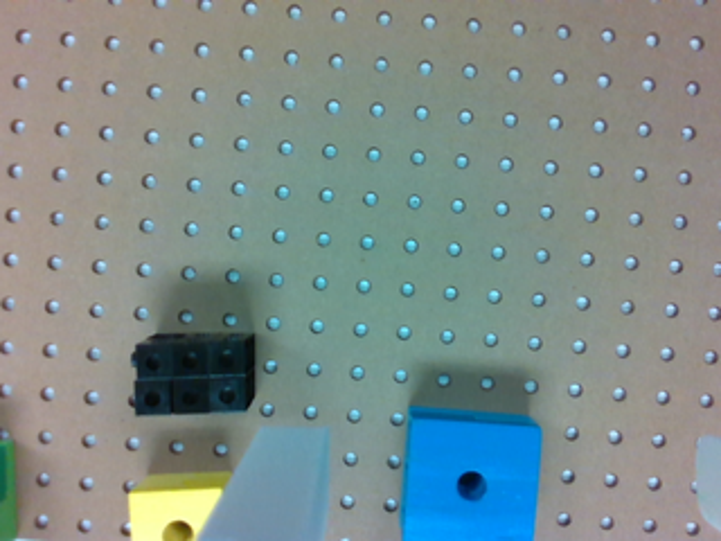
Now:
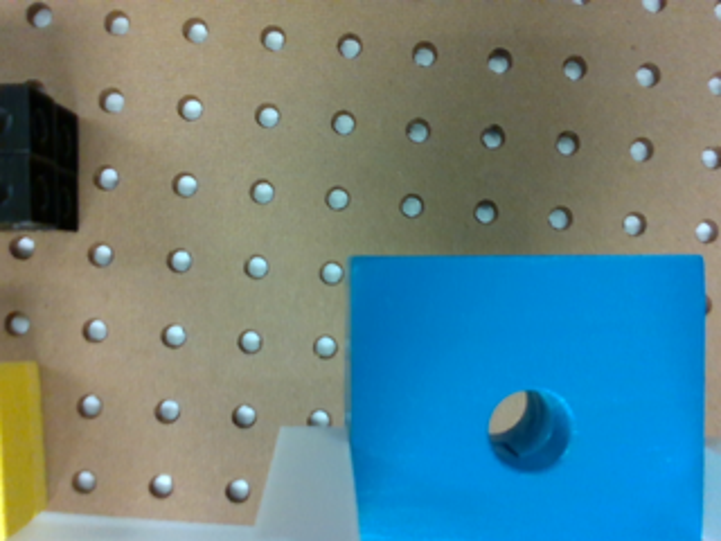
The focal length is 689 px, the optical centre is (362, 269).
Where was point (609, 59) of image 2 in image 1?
[559, 295]
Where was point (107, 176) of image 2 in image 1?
[269, 364]
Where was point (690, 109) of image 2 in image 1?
[608, 323]
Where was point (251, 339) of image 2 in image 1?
[350, 456]
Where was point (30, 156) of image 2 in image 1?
[244, 376]
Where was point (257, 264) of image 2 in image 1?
[354, 413]
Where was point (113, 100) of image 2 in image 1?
[273, 321]
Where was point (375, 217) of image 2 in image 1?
[422, 387]
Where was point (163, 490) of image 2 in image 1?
out of view
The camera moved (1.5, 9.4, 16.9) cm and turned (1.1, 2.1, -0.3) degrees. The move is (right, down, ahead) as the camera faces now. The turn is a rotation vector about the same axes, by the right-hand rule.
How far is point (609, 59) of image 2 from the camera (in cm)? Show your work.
Match in image 1: (559, 295)
Lens distortion: small
With the camera's turn undone = (559, 295) rotated by (-1.1, -2.1, 0.3) degrees = (532, 309)
Parallax in y = 309 - 59 = 250 px
Pixels from centre = 309 - 269 = 40 px
Depth = (focal length * move down - pixels from centre * move ahead) / parallax = (689 * 9.4 - 40 * 16.9) / 250 = (6476.6 - 676) / 250 = 5800.6 / 250 = 23.2 cm
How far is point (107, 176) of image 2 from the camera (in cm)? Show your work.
Match in image 1: (269, 364)
Lens distortion: small
With the camera's turn undone = (269, 364) rotated by (-1.1, -2.1, 0.3) degrees = (242, 378)
Parallax in y = 378 - 176 = 202 px
Pixels from centre = 378 - 269 = 109 px
Depth = (focal length * move down - pixels from centre * move ahead) / parallax = (689 * 9.4 - 109 * 16.9) / 202 = (6476.6 - 1842.1) / 202 = 4634.5 / 202 = 22.9 cm
